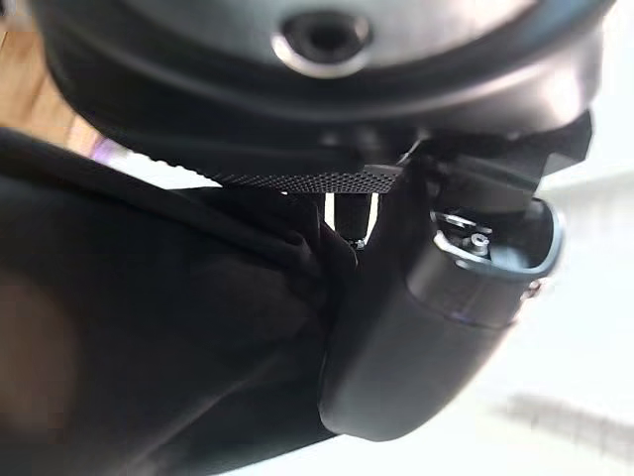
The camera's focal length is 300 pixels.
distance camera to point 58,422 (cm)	6.1
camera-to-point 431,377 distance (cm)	7.0
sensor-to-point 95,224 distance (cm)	7.1
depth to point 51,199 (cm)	6.7
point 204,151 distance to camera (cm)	6.7
